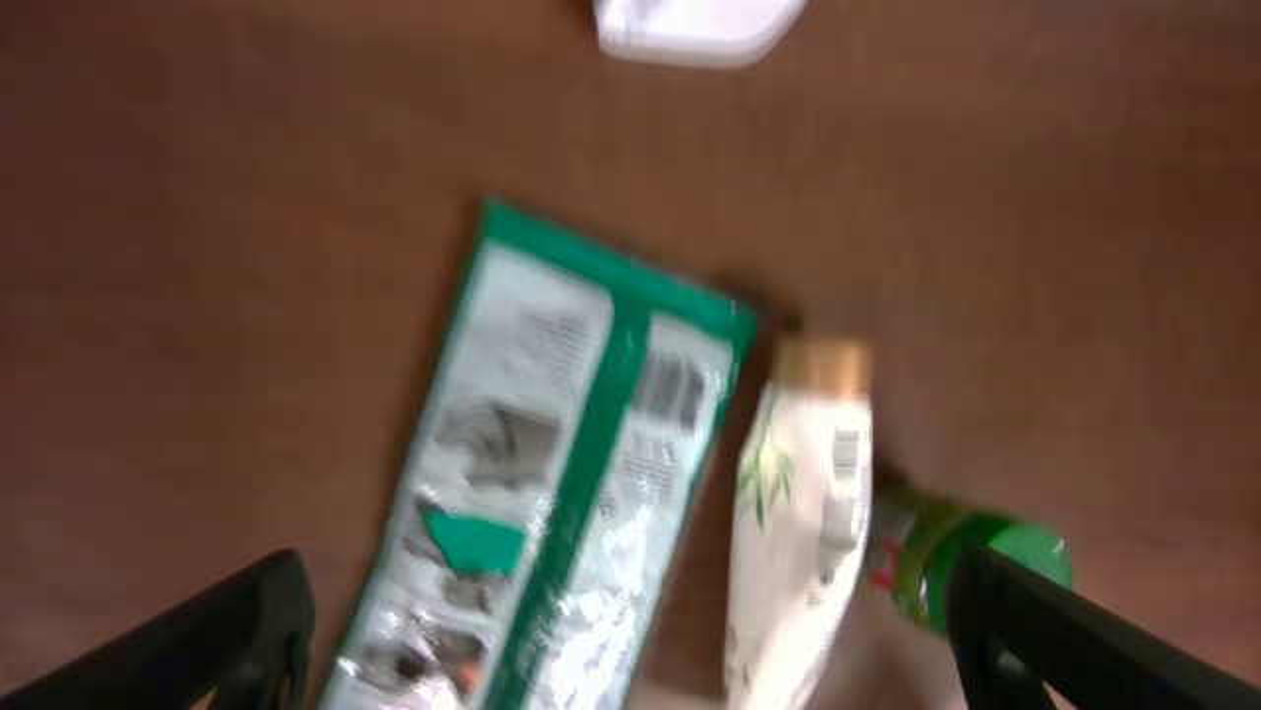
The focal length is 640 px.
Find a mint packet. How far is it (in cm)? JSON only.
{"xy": [594, 348], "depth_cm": 28.9}
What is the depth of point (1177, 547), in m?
0.442
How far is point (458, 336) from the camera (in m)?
0.274
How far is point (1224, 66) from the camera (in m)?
0.452
